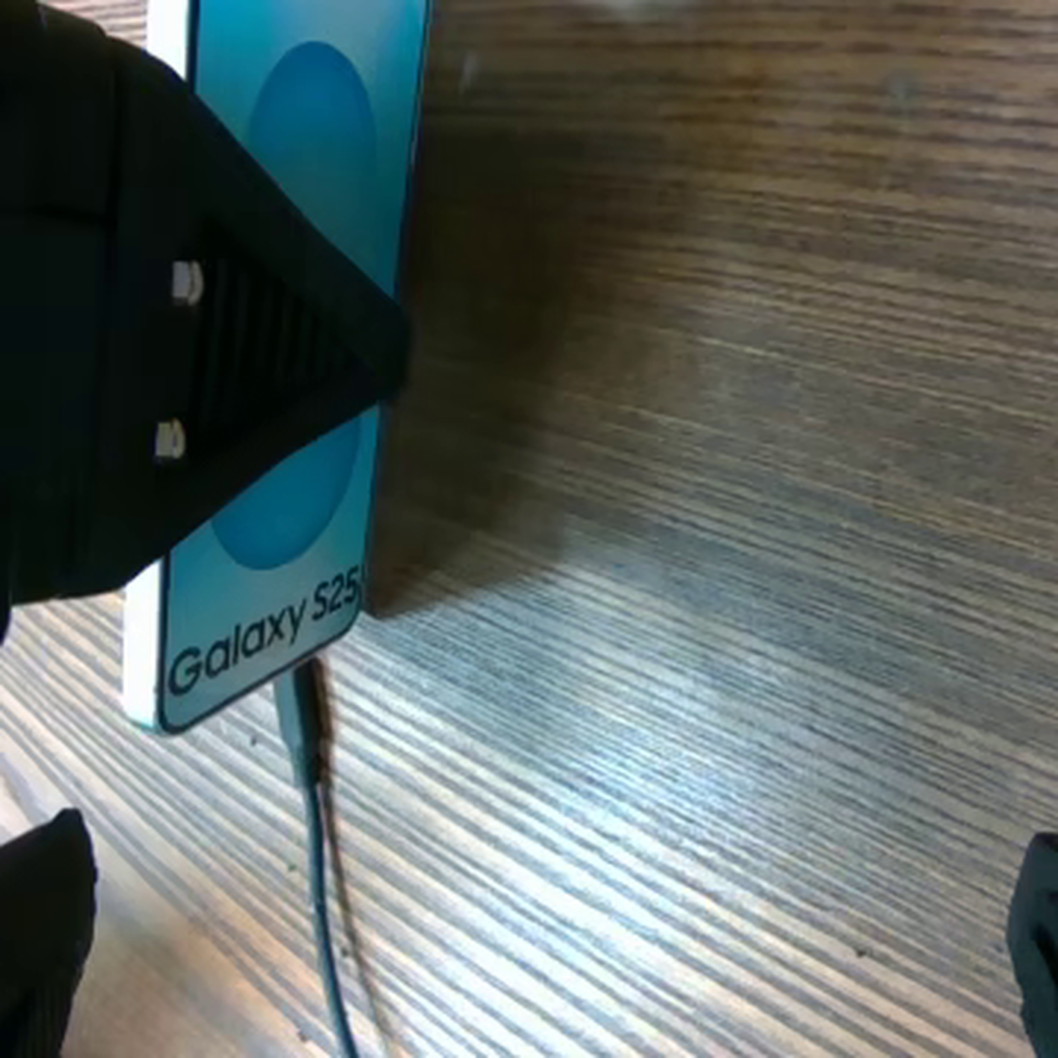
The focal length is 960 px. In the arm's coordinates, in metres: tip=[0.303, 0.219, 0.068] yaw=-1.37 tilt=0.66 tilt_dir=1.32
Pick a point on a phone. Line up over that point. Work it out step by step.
Phone: pixel (301, 63)
Going straight down, the gripper lands at: (827, 676)
Error right in the image ≈ -0.083 m
Error up in the image ≈ 0.102 m
Image right, in the arm's axes = (cos(yaw), sin(yaw)) = (cos(-1.37), sin(-1.37)) = (0.199, -0.980)
Image up, in the arm's axes = (-sin(yaw), cos(yaw)) = (0.980, 0.199)
Move = error right × image right + error up × image up = -0.083 × (0.199, -0.980) + 0.102 × (0.980, 0.199) = (0.083, 0.102) m
New position = tip + move = (0.303, 0.219) + (0.083, 0.102) = (0.386, 0.321) m
Length of the move = √(0.083² + 0.102²) = 0.132 m
Already lined up (within 0.02 m)? 0.132 ≥ 0.02, so no
